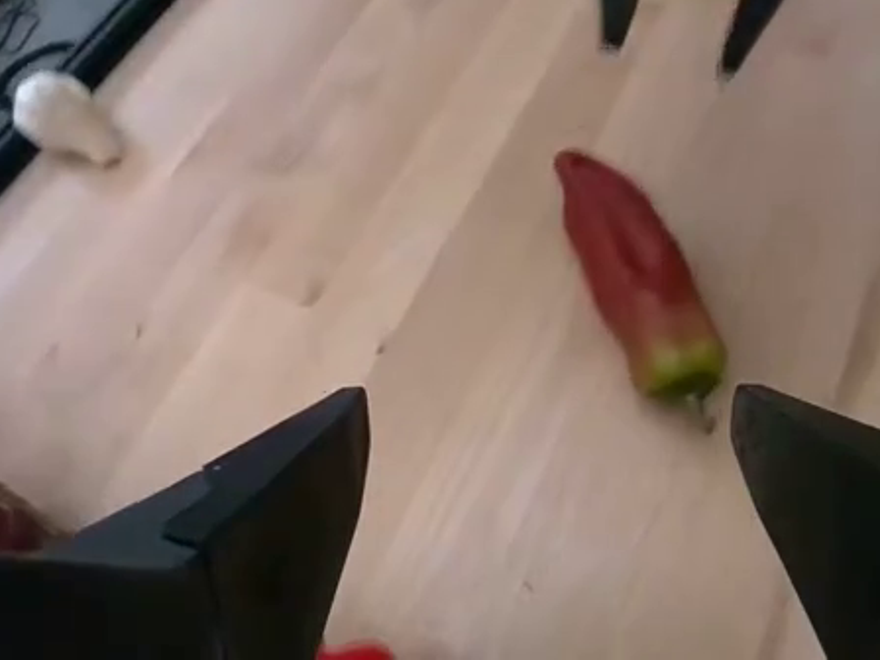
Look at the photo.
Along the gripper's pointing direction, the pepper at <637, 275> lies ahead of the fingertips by 14.9 cm.
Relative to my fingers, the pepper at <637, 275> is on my right.
